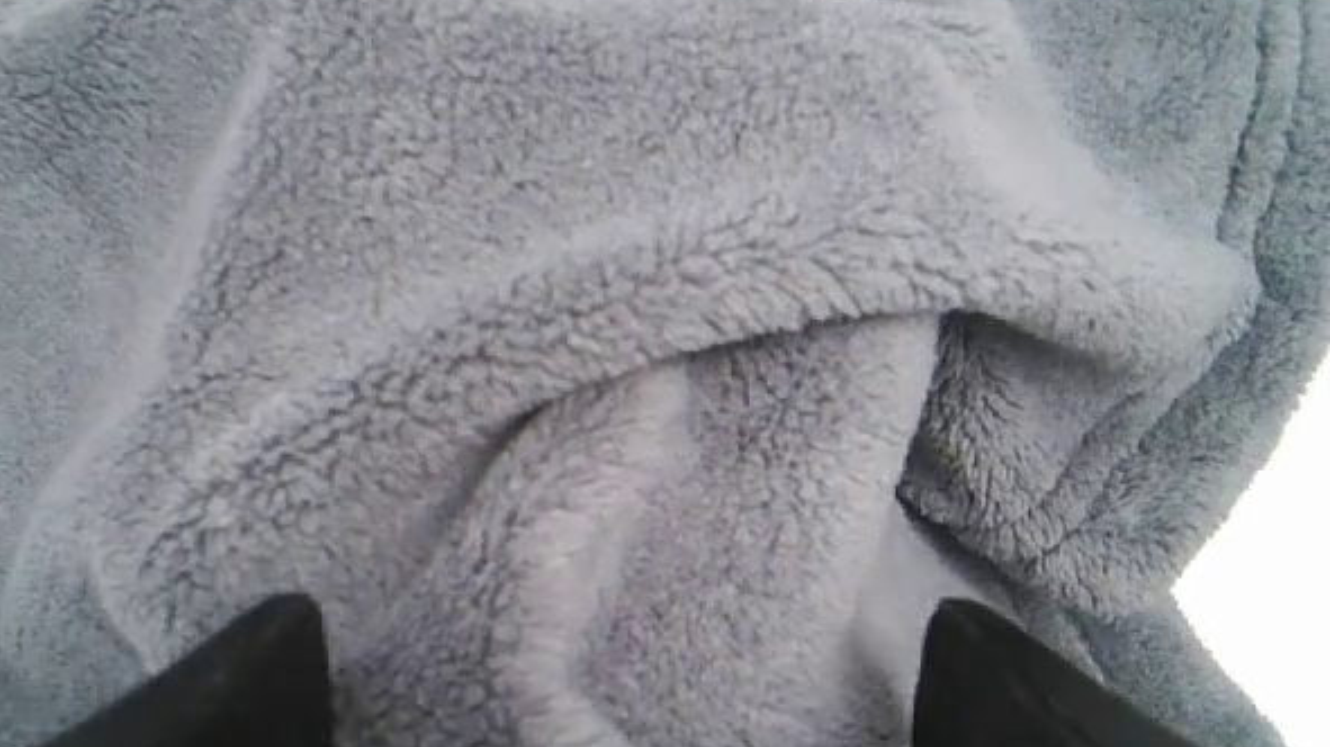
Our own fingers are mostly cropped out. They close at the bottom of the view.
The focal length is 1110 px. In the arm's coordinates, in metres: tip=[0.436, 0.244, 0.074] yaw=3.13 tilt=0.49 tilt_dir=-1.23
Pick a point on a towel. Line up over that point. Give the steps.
Towel: pixel (633, 313)
Where the gripper would land: (622, 735)
Offset right in the image ≈ 0.002 m
Offset up in the image ≈ 0.044 m
Image right, in the arm's axes = (cos(yaw), sin(yaw)) = (cos(3.13), sin(3.13)) = (-1.000, 0.012)
Image up, in the arm's axes = (-sin(yaw), cos(yaw)) = (-0.012, -1.000)
Move = offset right × image right + offset up × image up = 0.002 × (-1.000, 0.012) + 0.044 × (-0.012, -1.000) = (-0.003, -0.044) m
New position = tip + move = (0.436, 0.244) + (-0.003, -0.044) = (0.433, 0.200) m
Distance to move = √((-0.003)² + (-0.044)²) = 0.044 m
Lined up before moving (within 0.02 m)? 0.044 ≥ 0.02, so no
